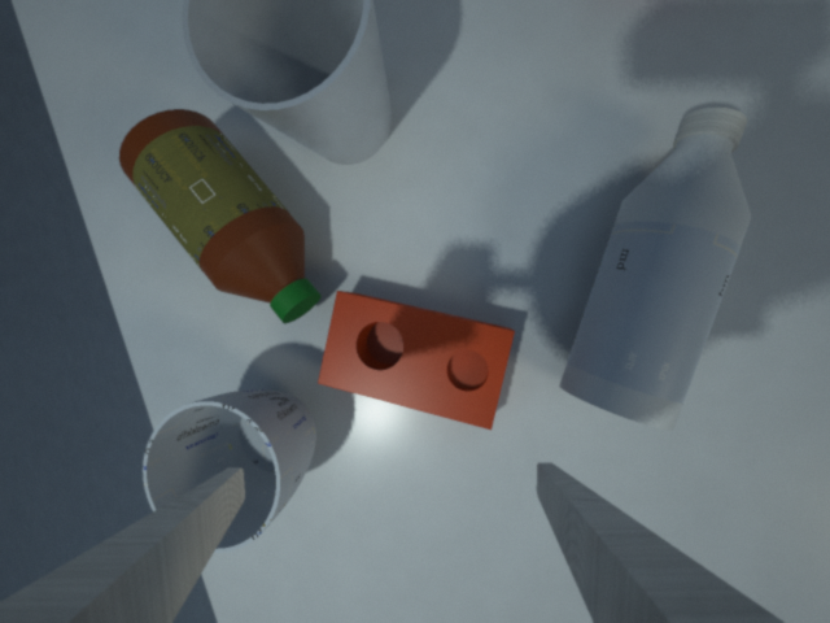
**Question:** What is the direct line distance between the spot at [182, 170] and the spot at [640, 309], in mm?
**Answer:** about 266 mm

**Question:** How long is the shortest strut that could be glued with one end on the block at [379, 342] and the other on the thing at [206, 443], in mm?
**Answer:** about 24 mm

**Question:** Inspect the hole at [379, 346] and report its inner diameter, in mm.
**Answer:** about 31 mm

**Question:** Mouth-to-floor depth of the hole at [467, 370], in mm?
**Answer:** about 7 mm

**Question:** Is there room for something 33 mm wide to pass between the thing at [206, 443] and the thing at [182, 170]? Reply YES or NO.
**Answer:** YES

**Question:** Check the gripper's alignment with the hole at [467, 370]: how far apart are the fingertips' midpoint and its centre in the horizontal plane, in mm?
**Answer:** about 36 mm

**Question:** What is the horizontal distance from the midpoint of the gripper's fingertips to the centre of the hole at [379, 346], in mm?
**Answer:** about 49 mm

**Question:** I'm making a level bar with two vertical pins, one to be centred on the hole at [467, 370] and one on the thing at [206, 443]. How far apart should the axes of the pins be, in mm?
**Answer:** about 154 mm

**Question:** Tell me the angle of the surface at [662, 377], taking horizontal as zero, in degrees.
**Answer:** about 10°

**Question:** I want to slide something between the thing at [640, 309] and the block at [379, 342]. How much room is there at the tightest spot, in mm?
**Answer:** about 33 mm

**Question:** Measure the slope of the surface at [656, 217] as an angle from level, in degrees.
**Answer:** about 40°

